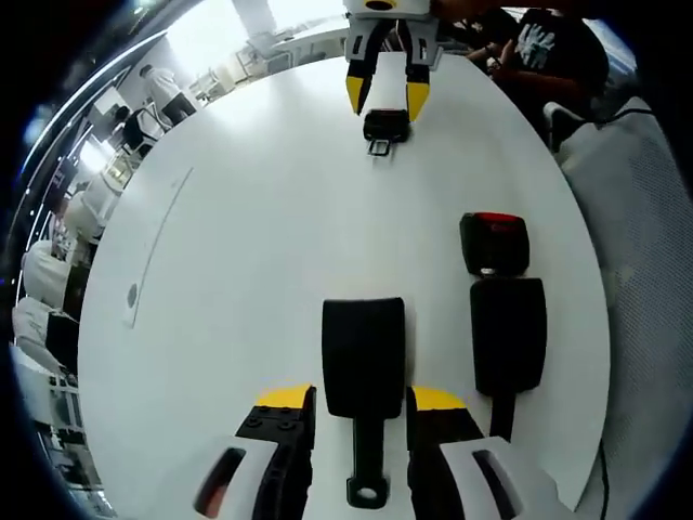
[request] Estimate the distance between the camera and the point at x=331, y=303. Answer in inches.
[reply] 5.5
[request] Is the point at x=197, y=229 located more distant from the camera compared to the point at x=276, y=297? True or false?
[reply] True.
[request] Let me know the depth of the point at x=422, y=204. Answer in inches.
[reply] 7.4
